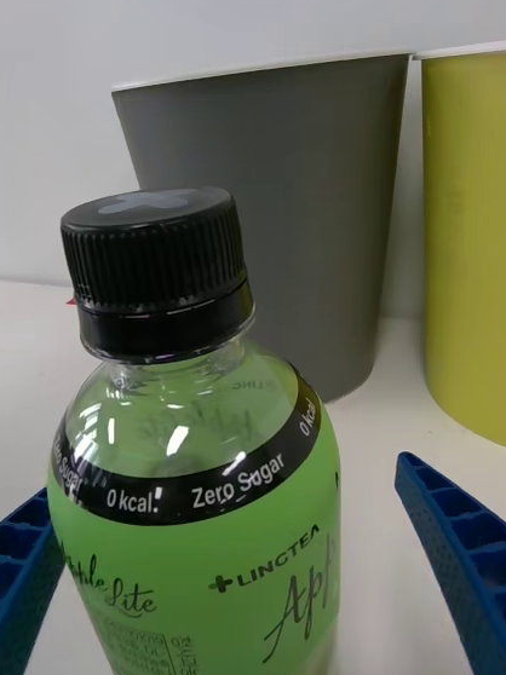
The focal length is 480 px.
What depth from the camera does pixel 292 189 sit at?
0.897 ft

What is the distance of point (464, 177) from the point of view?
257 mm

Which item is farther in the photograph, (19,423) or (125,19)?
(125,19)

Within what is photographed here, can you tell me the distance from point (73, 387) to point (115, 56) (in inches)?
12.99

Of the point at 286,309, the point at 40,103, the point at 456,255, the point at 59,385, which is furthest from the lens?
the point at 40,103

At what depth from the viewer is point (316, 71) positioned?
0.241 meters

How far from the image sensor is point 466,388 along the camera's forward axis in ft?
1.048

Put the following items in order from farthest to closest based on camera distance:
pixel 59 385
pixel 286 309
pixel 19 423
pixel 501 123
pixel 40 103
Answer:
pixel 40 103, pixel 59 385, pixel 19 423, pixel 286 309, pixel 501 123

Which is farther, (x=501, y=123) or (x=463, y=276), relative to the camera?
(x=463, y=276)

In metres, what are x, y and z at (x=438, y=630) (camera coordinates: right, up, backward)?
(0.083, -0.131, -0.212)

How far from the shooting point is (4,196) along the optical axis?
0.615 metres

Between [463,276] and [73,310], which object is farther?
[73,310]

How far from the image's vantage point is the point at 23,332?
1.752ft

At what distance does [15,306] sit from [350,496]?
0.504 m

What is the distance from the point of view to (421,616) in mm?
219

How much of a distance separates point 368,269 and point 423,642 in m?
0.219

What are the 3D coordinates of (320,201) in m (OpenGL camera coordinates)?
(0.040, 0.080, -0.281)

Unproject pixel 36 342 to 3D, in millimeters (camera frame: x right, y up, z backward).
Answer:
(-233, -6, -506)

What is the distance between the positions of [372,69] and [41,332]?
432 millimetres

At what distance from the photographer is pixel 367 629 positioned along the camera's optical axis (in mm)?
215

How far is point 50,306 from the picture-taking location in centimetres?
59.5

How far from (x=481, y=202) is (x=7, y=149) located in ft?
1.819

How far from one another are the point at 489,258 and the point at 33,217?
55.9 centimetres
